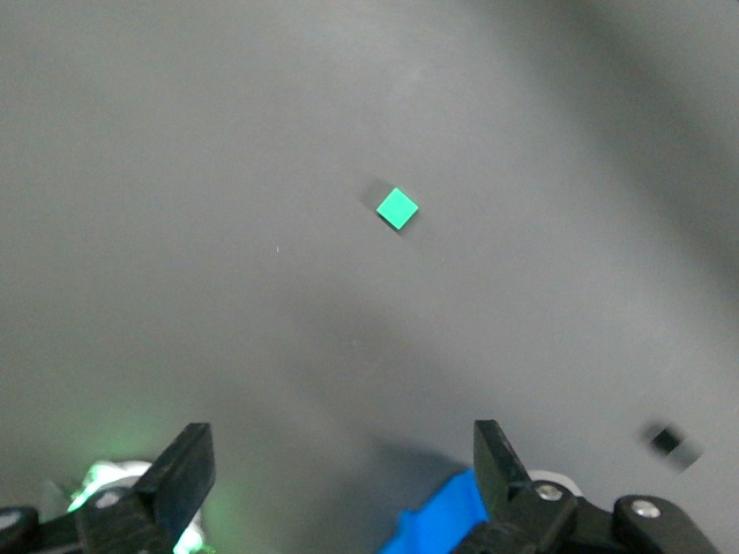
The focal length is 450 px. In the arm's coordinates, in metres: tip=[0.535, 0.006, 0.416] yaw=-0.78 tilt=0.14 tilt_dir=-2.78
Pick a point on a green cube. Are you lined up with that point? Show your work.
Green cube: pixel (397, 209)
Going straight down, the gripper lands at: (383, 261)
Gap right in the image: about 0.019 m
Gap up in the image: about 0.066 m
Image right, in the arm's axes = (cos(yaw), sin(yaw)) = (cos(-0.78), sin(-0.78)) = (0.711, -0.703)
Image up, in the arm's axes = (-sin(yaw), cos(yaw)) = (0.703, 0.711)
Move = gap right * image right + gap up * image up = 0.019 * (0.711, -0.703) + 0.066 * (0.703, 0.711) = (0.060, 0.034) m
Target = tip + move = (0.535, 0.006) + (0.060, 0.034) = (0.595, 0.040) m
Length of the move = sqrt(0.060^2 + 0.034^2) = 0.069 m
Lined up (within 0.02 m)? 0.069 >= 0.02, so no
